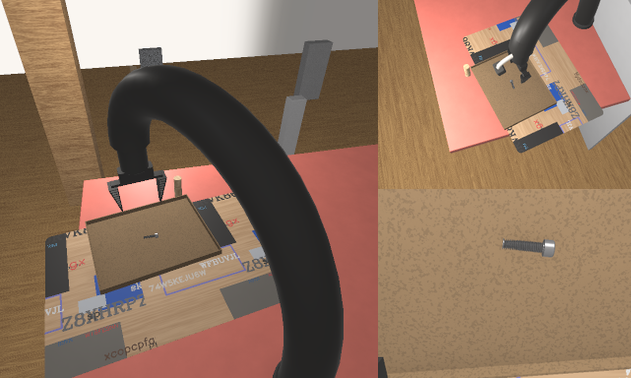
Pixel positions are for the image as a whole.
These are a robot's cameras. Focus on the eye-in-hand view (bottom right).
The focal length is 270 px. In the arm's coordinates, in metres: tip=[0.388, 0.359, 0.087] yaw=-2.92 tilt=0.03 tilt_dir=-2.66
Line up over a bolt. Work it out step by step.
Bolt: at (531, 246)
Where the gripper would land: (509, 254)
Offset right in the picture ~ 0.015 m
Offset up in the picture ~ 0.008 m
Picture right, in the arm's axes = (cos(yaw), sin(yaw)) = (cos(-2.92), sin(-2.92)) = (-0.976, -0.220)
Picture up, in the arm's axes = (-sin(yaw), cos(yaw)) = (0.220, -0.976)
Move = offset right * picture right + offset up * picture up = 0.015 * (-0.976, -0.220) + 0.008 * (0.220, -0.976) = (-0.013, -0.011) m
Goal = tip + move = (0.388, 0.359) + (-0.013, -0.011) = (0.375, 0.348) m
Length of the move = sqrt((-0.013)**2 + (-0.011)**2) = 0.017 m
Lined up before moving (within 0.02 m)? 0.017 < 0.02, so yes
